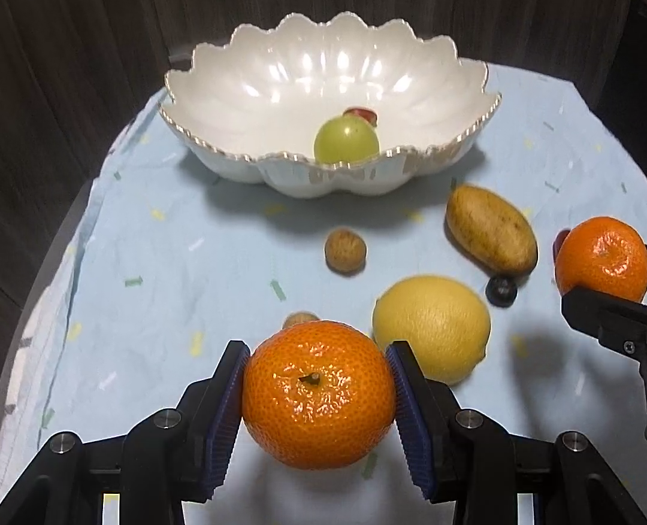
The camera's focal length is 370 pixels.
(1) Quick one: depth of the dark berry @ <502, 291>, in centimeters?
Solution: About 21.0cm.
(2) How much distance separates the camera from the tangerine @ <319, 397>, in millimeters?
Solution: About 89mm.
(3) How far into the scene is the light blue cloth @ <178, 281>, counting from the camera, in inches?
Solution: About 9.0in.
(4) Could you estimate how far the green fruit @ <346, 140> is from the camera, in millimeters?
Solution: About 243mm.
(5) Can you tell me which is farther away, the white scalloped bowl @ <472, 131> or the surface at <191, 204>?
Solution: The surface at <191, 204>.
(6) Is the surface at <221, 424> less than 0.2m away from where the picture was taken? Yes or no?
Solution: Yes.
